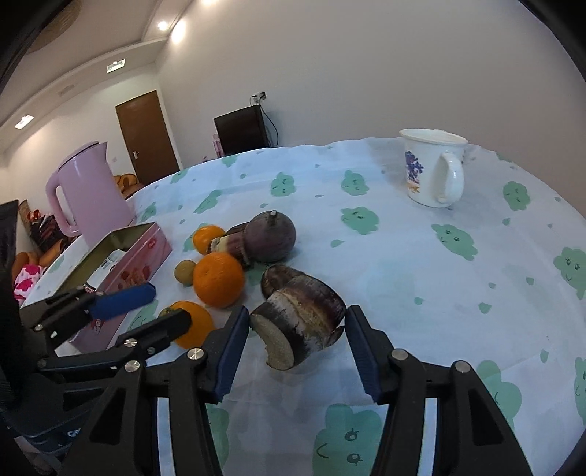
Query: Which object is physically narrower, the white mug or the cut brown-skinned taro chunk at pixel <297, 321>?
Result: the cut brown-skinned taro chunk
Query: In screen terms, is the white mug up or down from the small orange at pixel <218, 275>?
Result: up
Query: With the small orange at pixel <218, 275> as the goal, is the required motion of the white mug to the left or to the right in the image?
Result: left
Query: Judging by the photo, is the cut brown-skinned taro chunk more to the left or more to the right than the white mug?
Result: left
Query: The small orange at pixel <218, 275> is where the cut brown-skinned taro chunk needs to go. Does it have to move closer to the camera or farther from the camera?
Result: farther
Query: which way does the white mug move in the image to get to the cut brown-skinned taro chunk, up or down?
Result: down
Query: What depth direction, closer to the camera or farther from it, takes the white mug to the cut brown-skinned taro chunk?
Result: closer
